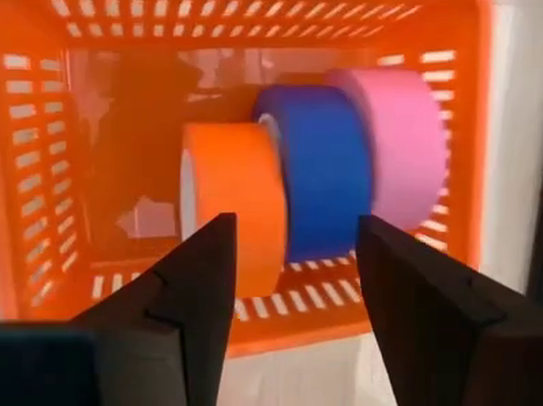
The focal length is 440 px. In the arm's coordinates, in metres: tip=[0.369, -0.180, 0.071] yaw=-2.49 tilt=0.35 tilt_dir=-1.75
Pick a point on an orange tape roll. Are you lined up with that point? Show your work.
Orange tape roll: at (229, 165)
Where the gripper would land: (281, 218)
Offset right in the image: about -0.013 m
Offset up in the image: about 0.015 m
Image right, in the arm's axes = (cos(yaw), sin(yaw)) = (cos(-2.49), sin(-2.49)) = (-0.795, -0.606)
Image up, in the arm's axes = (-sin(yaw), cos(yaw)) = (0.606, -0.795)
Move = offset right * image right + offset up * image up = -0.013 * (-0.795, -0.606) + 0.015 * (0.606, -0.795) = (0.019, -0.004) m
Goal = tip + move = (0.369, -0.180) + (0.019, -0.004) = (0.388, -0.184) m
Distance to move = sqrt(0.019^2 + (-0.004)^2) = 0.019 m
Lined up (within 0.02 m)? 0.019 < 0.02, so yes
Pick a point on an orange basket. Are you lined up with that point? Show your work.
Orange basket: at (118, 53)
Where the gripper would land: (281, 218)
Offset right in the image: about -0.045 m
Offset up in the image: about 0.050 m
Image right, in the arm's axes = (cos(yaw), sin(yaw)) = (cos(-2.49), sin(-2.49)) = (-0.795, -0.606)
Image up, in the arm's axes = (-sin(yaw), cos(yaw)) = (0.606, -0.795)
Move = offset right * image right + offset up * image up = -0.045 * (-0.795, -0.606) + 0.050 * (0.606, -0.795) = (0.066, -0.012) m
Goal = tip + move = (0.369, -0.180) + (0.066, -0.012) = (0.435, -0.192) m
Distance to move = sqrt(0.066^2 + (-0.012)^2) = 0.067 m
Lined up (within 0.02 m)? 0.067 >= 0.02, so no
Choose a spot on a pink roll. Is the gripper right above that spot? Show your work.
Pink roll: at (388, 91)
Where the gripper would land: (281, 218)
Offset right in the image: about 0.039 m
Offset up in the image: about 0.036 m
Image right, in the arm's axes = (cos(yaw), sin(yaw)) = (cos(-2.49), sin(-2.49)) = (-0.795, -0.606)
Image up, in the arm's axes = (-sin(yaw), cos(yaw)) = (0.606, -0.795)
Move = offset right * image right + offset up * image up = 0.039 * (-0.795, -0.606) + 0.036 * (0.606, -0.795) = (-0.009, -0.052) m
Goal = tip + move = (0.369, -0.180) + (-0.009, -0.052) = (0.360, -0.232) m
Distance to move = sqrt((-0.009)^2 + (-0.052)^2) = 0.053 m
Lined up (within 0.02 m)? 0.053 >= 0.02, so no
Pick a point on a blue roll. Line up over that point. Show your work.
Blue roll: at (309, 113)
Where the gripper would land: (281, 218)
Offset right in the image: about 0.012 m
Offset up in the image: about 0.030 m
Image right, in the arm's axes = (cos(yaw), sin(yaw)) = (cos(-2.49), sin(-2.49)) = (-0.795, -0.606)
Image up, in the arm's axes = (-sin(yaw), cos(yaw)) = (0.606, -0.795)
Move = offset right * image right + offset up * image up = 0.012 * (-0.795, -0.606) + 0.030 * (0.606, -0.795) = (0.009, -0.031) m
Goal = tip + move = (0.369, -0.180) + (0.009, -0.031) = (0.378, -0.211) m
Distance to move = sqrt(0.009^2 + (-0.031)^2) = 0.032 m
Lined up before the move (within 0.02 m)? 0.032 >= 0.02, so no
